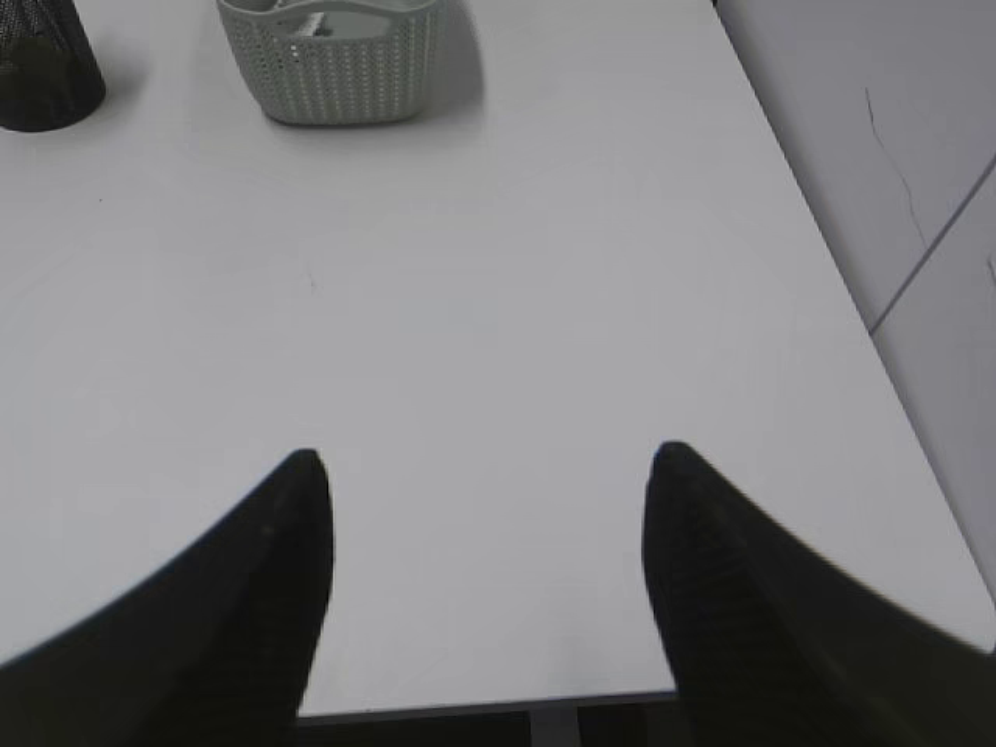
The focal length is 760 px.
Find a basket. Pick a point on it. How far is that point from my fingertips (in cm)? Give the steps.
Where the fingertips would meet: at (494, 504), depth ≈ 12.1 cm
Basket: at (335, 70), depth ≈ 48.7 cm
Ahead = object depth − fingertip depth = 48.7 − 12.1 = 36.6 cm
Right of the fingertips ≈ -10.4 cm
Down from the fingertips ≈ -19.9 cm
Distance = √(ahead² + right² + down²) = √(36.6² + (-10.4)² + (-19.9)²) = 42.9 cm
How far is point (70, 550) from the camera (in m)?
0.34
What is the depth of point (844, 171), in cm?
48.2
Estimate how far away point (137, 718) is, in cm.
5.8
